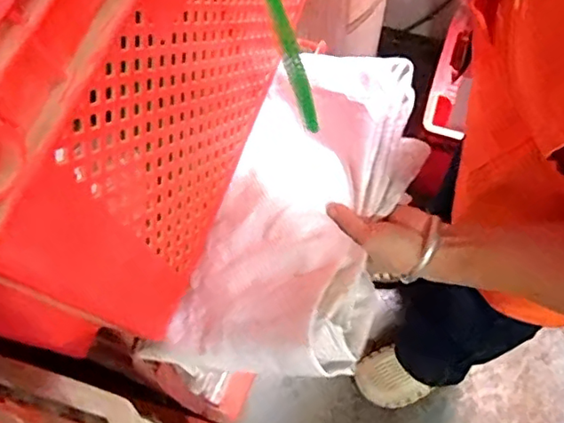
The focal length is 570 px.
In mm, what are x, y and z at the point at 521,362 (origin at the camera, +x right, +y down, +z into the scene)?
(524, 329, 1222)

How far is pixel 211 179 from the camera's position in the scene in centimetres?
51.8

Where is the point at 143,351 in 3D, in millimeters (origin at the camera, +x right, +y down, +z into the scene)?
(-128, 129, 530)

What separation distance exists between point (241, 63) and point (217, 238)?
0.533ft

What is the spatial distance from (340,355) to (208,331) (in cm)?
11.7

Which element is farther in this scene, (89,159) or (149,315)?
(149,315)

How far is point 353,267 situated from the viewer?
1.521ft

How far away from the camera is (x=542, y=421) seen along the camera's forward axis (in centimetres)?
117.0

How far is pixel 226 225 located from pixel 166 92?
150 mm

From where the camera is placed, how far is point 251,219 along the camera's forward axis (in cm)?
52.1

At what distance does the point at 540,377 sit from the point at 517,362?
0.054 metres

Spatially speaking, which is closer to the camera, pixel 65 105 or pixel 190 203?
pixel 65 105

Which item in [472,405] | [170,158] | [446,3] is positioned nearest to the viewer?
[170,158]

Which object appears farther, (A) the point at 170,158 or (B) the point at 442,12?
(B) the point at 442,12

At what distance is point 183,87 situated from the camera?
44.3 centimetres

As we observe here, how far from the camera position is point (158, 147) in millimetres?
429

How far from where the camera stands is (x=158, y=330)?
0.491 m

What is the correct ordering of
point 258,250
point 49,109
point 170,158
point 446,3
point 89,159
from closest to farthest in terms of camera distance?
point 49,109 → point 89,159 → point 170,158 → point 258,250 → point 446,3

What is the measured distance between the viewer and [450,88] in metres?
1.157

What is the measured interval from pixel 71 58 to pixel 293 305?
239 millimetres

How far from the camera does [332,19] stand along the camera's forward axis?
92.9cm

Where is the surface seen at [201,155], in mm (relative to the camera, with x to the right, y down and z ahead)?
(-70, -49, 493)

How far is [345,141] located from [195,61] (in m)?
0.163
